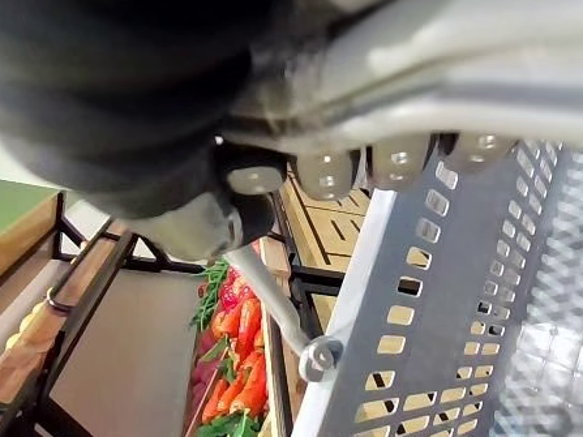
sensor-to-basket at (x=444, y=320) distance	21.0 cm
point (x=551, y=326) distance from viewpoint	24.0 cm
viewer distance to point (x=81, y=279)	91.1 cm
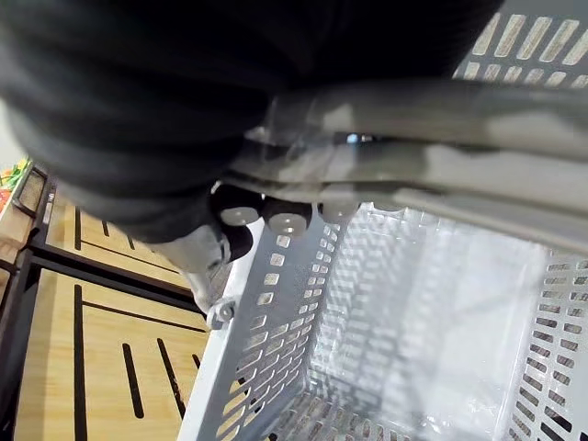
sensor-to-basket handle at (x=441, y=110) distance	5.4 cm
point (x=278, y=269) distance from viewpoint	20.1 cm
viewer distance to point (x=370, y=420)	30.4 cm
